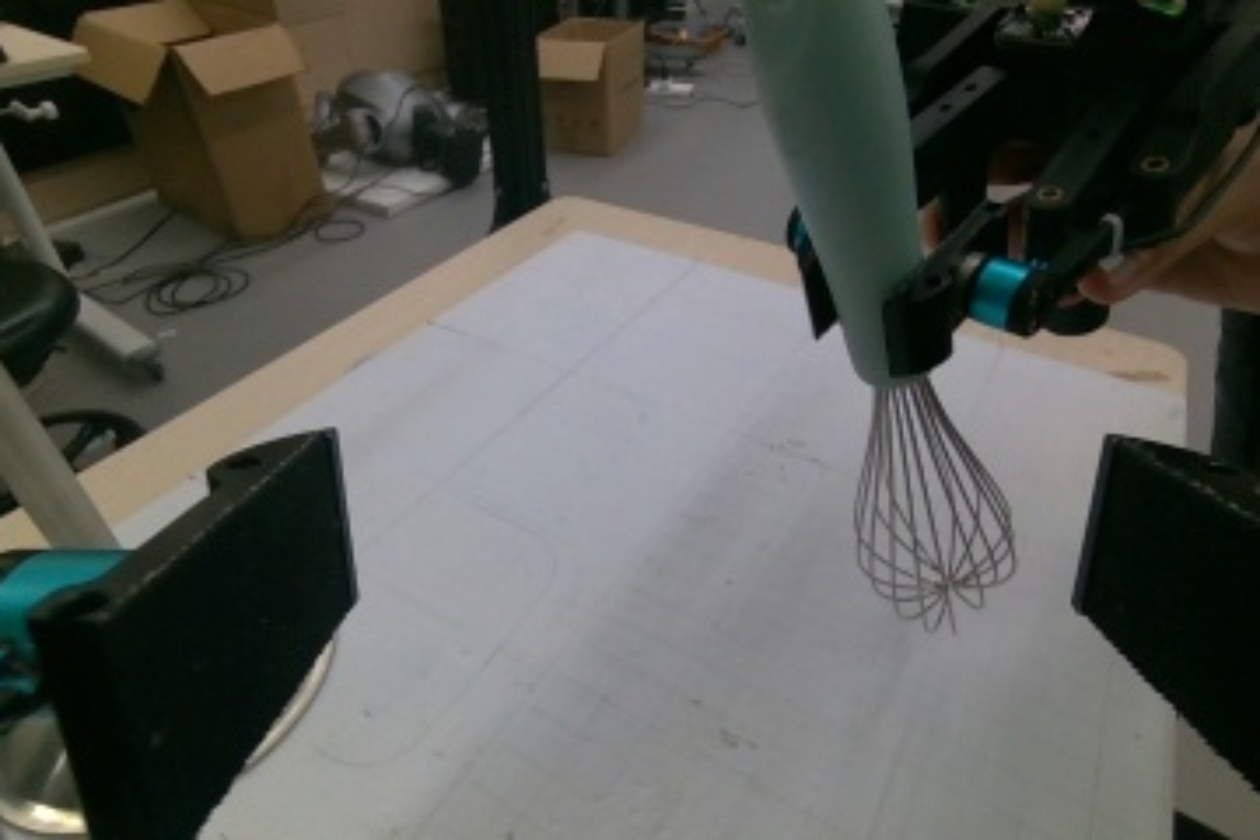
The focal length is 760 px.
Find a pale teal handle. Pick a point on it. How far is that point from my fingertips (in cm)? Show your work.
Where the fingertips would meet: pixel (701, 470), depth ~ 11.4 cm
Pale teal handle: pixel (824, 57), depth ~ 13.0 cm
Forward = object depth - fingertip depth = 13.0 - 11.4 = 1.6 cm
Right of the fingertips ~ 2.2 cm
Down from the fingertips ~ -7.0 cm
Distance = sqrt(forward**2 + right**2 + down**2) = sqrt(1.6**2 + 2.2**2 + (-7.0)**2) = 7.5 cm
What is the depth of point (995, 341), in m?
0.566
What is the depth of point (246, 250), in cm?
205.5
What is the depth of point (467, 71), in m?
3.060
